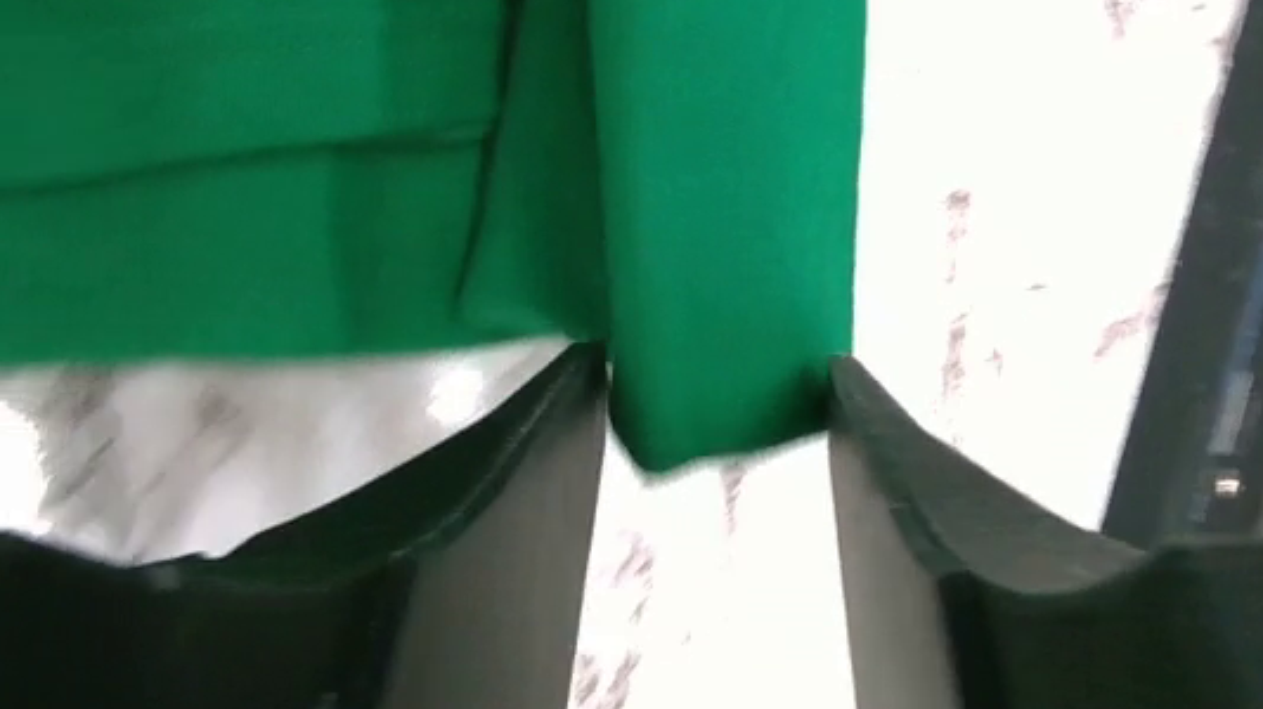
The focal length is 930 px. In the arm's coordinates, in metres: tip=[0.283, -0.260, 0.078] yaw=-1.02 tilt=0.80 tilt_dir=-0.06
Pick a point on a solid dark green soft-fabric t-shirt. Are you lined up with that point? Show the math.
Solid dark green soft-fabric t-shirt: at (429, 5)
Going straight down, the gripper lands at: (714, 376)
Error right in the picture: about -0.031 m
Error up in the picture: about 0.059 m
Picture right, in the arm's axes = (cos(yaw), sin(yaw)) = (cos(-1.02), sin(-1.02)) = (0.523, -0.852)
Picture up, in the arm's axes = (-sin(yaw), cos(yaw)) = (0.852, 0.523)
Move = error right * picture right + error up * picture up = -0.031 * (0.523, -0.852) + 0.059 * (0.852, 0.523) = (0.034, 0.057) m
Goal = tip + move = (0.283, -0.260) + (0.034, 0.057) = (0.317, -0.203) m
Distance to move = sqrt(0.034^2 + 0.057^2) = 0.066 m
Lined up (within 0.02 m)? 0.066 >= 0.02, so no
